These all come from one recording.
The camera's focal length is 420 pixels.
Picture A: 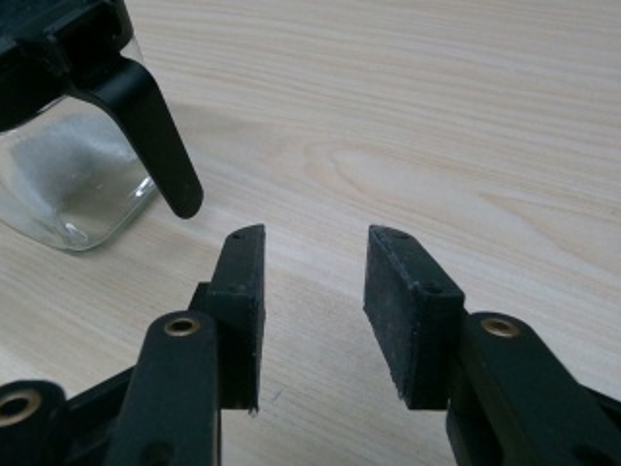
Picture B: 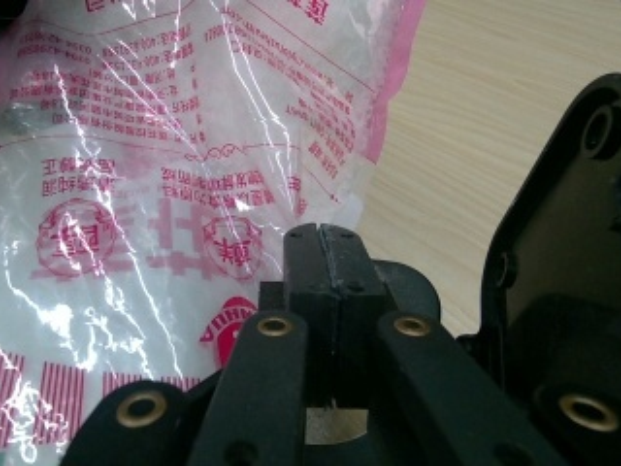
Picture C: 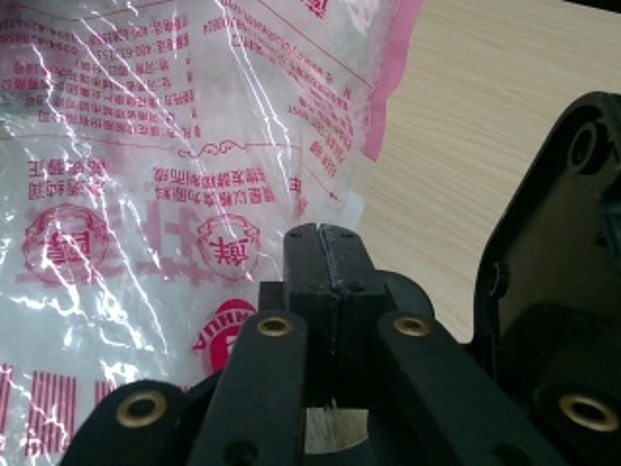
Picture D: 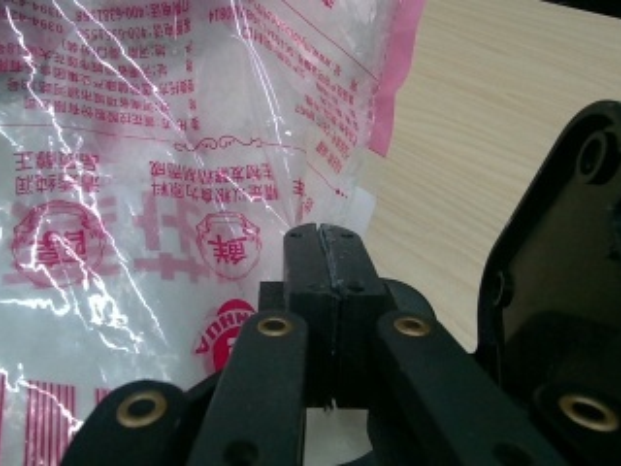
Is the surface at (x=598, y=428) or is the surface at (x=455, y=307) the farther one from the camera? the surface at (x=455, y=307)
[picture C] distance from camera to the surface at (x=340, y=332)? 0.081 metres
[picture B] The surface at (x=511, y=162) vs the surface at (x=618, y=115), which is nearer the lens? the surface at (x=618, y=115)
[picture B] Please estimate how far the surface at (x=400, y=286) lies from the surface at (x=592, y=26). 0.388 metres
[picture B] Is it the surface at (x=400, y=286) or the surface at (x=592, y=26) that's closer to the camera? the surface at (x=400, y=286)
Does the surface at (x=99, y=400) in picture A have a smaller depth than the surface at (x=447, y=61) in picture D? yes
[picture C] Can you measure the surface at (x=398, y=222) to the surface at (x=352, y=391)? 0.201 metres
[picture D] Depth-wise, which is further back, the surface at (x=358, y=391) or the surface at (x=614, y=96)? the surface at (x=614, y=96)
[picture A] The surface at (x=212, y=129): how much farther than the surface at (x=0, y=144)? 0.084 metres
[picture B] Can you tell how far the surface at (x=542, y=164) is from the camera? 0.081 metres
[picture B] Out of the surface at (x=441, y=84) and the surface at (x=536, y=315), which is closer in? the surface at (x=536, y=315)
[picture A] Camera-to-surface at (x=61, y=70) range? 0.111 metres
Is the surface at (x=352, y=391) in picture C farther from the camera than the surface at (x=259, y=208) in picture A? no
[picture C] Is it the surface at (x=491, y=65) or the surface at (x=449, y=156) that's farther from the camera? the surface at (x=491, y=65)
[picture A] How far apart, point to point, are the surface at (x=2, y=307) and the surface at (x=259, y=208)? 0.110 metres
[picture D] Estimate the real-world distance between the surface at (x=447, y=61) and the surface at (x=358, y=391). 0.382 metres
